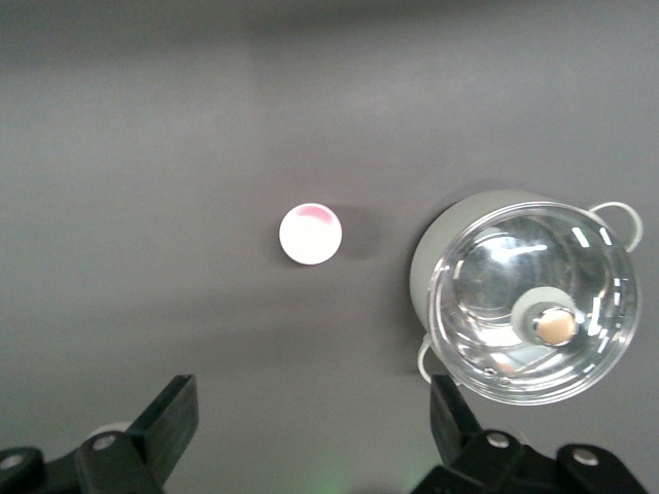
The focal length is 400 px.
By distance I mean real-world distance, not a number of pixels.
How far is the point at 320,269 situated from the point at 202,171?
0.722 ft

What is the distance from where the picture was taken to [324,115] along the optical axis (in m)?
0.546

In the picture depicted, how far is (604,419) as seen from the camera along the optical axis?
2.081 feet

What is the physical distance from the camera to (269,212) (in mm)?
576

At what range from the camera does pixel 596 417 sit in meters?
0.634

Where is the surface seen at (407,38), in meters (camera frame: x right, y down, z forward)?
(0.099, -0.278, 0.523)

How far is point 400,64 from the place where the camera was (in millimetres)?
530

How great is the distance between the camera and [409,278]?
0.592 meters

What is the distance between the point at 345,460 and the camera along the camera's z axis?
0.660 meters

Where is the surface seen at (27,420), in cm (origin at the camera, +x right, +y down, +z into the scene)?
(-50.5, 28.5, 65.5)

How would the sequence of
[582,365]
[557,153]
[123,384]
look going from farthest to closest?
[123,384] → [557,153] → [582,365]

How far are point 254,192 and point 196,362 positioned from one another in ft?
0.938

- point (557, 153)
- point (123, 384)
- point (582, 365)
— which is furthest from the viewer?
point (123, 384)

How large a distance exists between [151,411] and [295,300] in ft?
1.574

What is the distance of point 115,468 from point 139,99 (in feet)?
1.845

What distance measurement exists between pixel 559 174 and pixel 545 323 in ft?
0.833

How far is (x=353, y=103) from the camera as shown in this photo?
0.542 metres

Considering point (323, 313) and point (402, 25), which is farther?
point (323, 313)

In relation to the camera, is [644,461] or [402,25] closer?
[402,25]

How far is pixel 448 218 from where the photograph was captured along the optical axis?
0.516 meters

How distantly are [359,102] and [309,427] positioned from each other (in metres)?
0.509

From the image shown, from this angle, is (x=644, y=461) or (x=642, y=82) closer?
(x=642, y=82)

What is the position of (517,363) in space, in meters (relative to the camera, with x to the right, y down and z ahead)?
(0.246, 0.153, 0.526)
